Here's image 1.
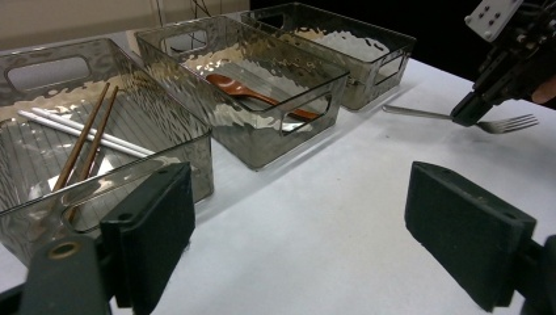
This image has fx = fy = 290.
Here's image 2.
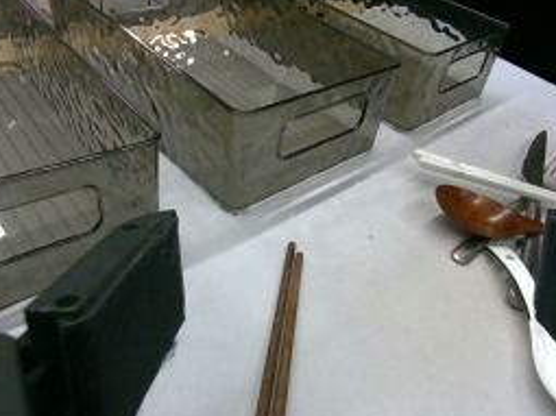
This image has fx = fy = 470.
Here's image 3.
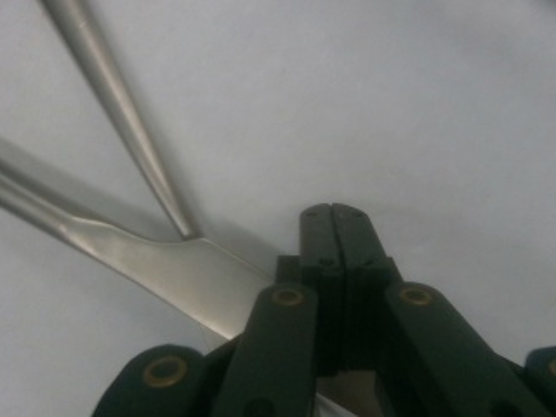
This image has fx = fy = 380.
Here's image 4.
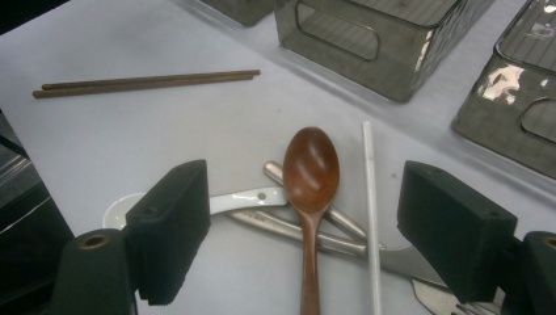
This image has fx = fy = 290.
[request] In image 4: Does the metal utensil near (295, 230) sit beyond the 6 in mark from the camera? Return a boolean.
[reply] True
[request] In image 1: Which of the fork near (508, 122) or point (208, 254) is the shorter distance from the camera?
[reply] From the camera's viewpoint, the closer of the fork near (508, 122) and point (208, 254) is point (208, 254).
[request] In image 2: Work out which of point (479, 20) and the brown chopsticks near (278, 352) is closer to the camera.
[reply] Of the brown chopsticks near (278, 352) and point (479, 20), the one nearer the lens is the brown chopsticks near (278, 352).
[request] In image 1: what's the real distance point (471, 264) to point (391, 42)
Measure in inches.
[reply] The vector from point (471, 264) to point (391, 42) has a length of 18.8 in.
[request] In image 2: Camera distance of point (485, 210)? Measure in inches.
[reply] Point (485, 210) is at a depth of 12.2 in.
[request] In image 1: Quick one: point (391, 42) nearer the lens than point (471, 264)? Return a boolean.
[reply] False
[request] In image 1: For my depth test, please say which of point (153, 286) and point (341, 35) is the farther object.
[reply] Depth comparison of point (153, 286) and point (341, 35): the farther is point (341, 35).
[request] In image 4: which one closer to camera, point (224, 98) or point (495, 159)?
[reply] Looking at point (224, 98) and point (495, 159), the camera sits closer to point (495, 159).
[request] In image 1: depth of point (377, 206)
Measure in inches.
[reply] In camera coordinates, point (377, 206) has a depth of 11.3 in.
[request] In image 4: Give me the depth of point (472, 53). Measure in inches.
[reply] The photo places point (472, 53) at a depth of 10.6 in.
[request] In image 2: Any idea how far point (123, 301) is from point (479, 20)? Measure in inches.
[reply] A straight line from point (123, 301) to point (479, 20) would be 19.5 in long.
